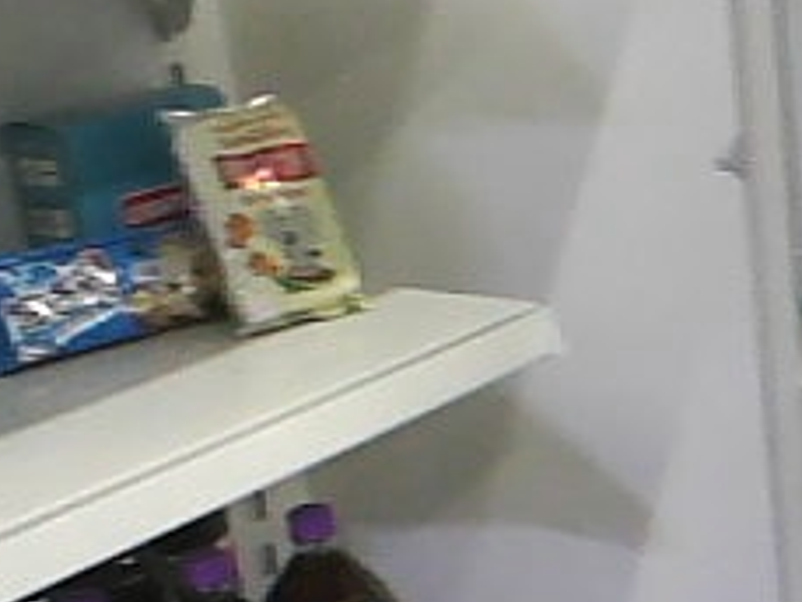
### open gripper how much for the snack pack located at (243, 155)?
9.1 centimetres

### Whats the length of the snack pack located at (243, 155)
15.6 centimetres

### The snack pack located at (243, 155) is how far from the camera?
116.3 centimetres

